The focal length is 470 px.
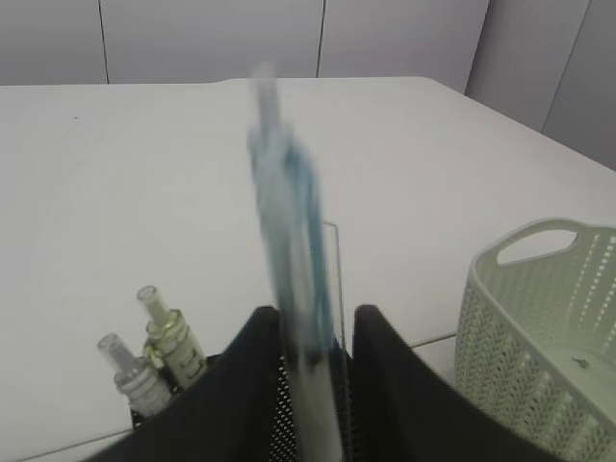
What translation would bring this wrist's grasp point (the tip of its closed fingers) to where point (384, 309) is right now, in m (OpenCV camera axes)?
(0.052, 0.036, 0.220)

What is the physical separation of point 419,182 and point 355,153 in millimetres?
92

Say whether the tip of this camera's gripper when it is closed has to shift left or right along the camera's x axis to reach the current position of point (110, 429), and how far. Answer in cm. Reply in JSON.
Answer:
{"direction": "left", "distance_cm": 10.1}

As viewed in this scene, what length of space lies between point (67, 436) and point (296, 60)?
2.545 feet

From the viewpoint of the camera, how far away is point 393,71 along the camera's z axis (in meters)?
1.010

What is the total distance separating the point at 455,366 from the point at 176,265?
207 millimetres

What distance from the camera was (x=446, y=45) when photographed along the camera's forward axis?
1045 millimetres

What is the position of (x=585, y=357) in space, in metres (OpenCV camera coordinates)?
(0.190, 0.097, 0.328)

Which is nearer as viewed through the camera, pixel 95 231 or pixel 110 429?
pixel 110 429

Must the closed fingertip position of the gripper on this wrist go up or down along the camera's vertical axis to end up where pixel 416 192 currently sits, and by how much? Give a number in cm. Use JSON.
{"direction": "up", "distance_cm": 5.7}

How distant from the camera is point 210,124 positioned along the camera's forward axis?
0.603m

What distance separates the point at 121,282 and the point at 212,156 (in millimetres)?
224

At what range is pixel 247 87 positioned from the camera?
75.0 cm

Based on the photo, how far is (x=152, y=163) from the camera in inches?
19.48

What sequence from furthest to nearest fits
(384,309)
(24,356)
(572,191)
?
(572,191)
(384,309)
(24,356)

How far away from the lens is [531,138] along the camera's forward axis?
696 millimetres

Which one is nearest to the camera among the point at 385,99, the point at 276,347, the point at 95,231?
the point at 276,347

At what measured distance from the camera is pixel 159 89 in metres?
0.702

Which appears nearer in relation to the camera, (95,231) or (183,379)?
(183,379)

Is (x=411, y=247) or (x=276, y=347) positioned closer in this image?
(x=276, y=347)

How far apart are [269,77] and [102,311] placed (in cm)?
65.9

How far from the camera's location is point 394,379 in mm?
84

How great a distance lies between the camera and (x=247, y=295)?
335 millimetres

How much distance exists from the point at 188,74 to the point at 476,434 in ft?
2.699

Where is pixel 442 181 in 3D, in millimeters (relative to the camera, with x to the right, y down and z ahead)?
(152, -39, 539)

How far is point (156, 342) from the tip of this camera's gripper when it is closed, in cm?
4.9

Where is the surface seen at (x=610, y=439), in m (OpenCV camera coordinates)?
(0.116, 0.086, 0.183)
